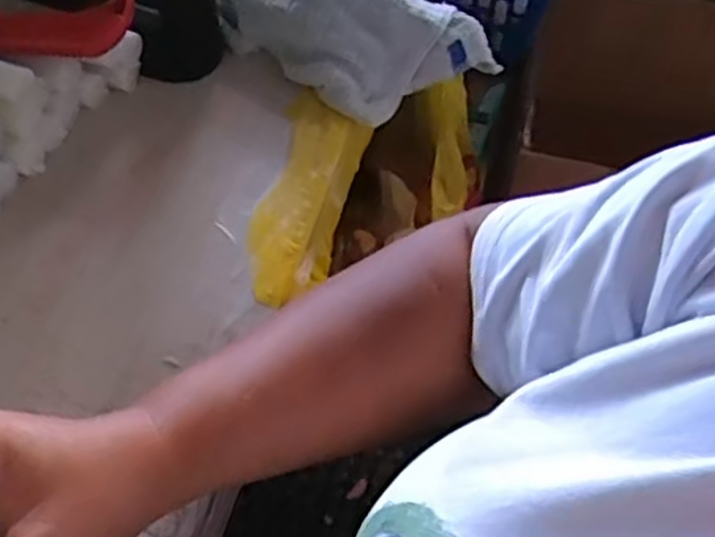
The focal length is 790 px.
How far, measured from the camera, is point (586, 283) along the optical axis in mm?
285

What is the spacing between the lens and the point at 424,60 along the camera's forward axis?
1.790ft

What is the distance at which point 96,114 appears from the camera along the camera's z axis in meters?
0.508

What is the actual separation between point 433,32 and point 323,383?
303 millimetres

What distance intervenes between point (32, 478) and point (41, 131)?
27.9cm

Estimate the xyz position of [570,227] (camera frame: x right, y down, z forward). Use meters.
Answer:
(0.082, -0.017, 0.324)

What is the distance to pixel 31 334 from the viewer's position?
0.418m

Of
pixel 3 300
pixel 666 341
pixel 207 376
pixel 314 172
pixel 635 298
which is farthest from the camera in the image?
pixel 314 172

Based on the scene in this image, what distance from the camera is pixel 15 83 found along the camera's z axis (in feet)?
1.497

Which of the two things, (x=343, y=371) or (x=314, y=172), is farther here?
(x=314, y=172)

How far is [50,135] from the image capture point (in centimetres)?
48.1

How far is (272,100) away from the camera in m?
0.512

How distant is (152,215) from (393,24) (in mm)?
211

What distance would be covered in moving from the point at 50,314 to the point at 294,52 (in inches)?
9.30

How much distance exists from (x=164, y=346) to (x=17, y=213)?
0.434 ft

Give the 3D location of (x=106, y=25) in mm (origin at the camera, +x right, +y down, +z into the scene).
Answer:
(-152, -147, 459)

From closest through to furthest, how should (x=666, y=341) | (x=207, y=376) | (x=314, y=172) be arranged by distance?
(x=666, y=341)
(x=207, y=376)
(x=314, y=172)

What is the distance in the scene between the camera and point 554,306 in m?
0.296

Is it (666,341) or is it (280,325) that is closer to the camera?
(666,341)

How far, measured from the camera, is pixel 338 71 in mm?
528

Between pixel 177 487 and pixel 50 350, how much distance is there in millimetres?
151

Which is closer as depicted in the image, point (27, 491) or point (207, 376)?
point (27, 491)

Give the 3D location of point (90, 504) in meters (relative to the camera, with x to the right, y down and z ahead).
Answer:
(-0.092, 0.081, 0.270)
